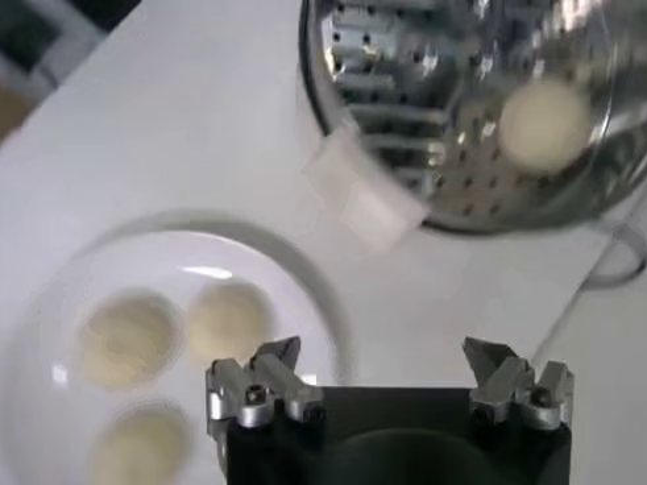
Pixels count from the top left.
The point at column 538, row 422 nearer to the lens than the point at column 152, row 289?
Yes.

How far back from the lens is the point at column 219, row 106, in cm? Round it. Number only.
45

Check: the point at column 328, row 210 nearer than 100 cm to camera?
Yes.

